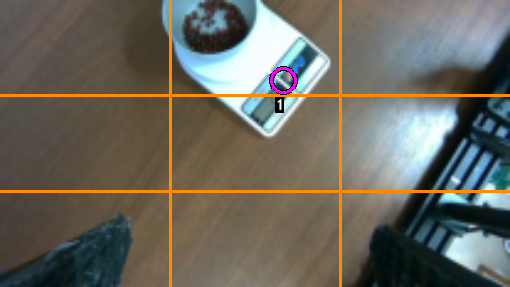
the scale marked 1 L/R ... right
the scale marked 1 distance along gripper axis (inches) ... 12.3
